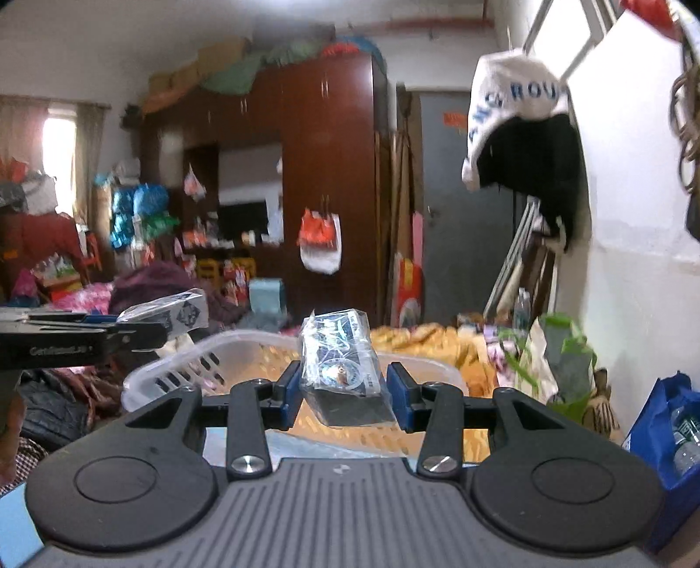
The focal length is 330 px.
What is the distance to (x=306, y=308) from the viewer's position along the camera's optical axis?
8.875 ft

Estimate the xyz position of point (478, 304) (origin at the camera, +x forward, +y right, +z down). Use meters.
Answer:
(2.559, 1.100, 0.108)

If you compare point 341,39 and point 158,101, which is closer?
point 341,39

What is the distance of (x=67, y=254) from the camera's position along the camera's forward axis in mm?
2224

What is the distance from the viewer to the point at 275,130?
248.2cm

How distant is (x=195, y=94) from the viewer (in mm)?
2597

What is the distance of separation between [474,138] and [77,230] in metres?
3.52

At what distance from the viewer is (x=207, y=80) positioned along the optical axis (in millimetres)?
2495

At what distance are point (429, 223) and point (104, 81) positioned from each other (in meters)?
4.10

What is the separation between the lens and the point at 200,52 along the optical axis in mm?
2487

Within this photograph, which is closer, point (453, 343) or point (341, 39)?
point (453, 343)

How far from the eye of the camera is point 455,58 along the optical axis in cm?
230.9

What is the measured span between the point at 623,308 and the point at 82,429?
1.59 metres

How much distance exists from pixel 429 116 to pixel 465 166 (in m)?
1.58

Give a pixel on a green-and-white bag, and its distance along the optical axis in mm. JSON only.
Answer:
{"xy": [556, 362], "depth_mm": 620}

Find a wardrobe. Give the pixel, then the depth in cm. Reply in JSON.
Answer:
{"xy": [323, 174], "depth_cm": 242.5}

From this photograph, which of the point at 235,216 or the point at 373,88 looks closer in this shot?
the point at 373,88

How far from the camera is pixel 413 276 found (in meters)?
2.59

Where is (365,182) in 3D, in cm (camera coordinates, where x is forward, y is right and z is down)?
(234.2, 14.6, -81.3)
